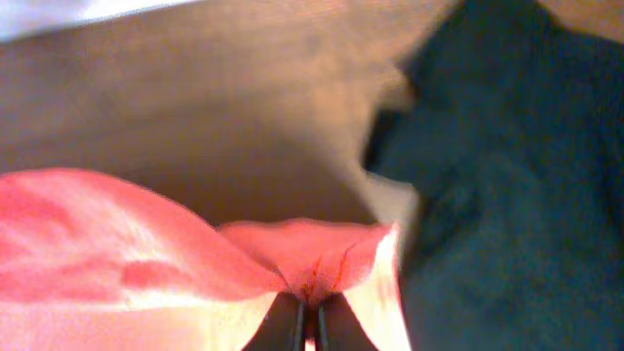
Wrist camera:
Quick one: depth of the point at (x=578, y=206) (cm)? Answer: about 27.3 cm
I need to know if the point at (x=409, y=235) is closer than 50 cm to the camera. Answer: yes
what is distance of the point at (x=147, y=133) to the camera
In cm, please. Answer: about 30.3 cm
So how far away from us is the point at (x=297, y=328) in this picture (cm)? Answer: about 6.3 cm
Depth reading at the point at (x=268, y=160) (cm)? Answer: about 29.7 cm
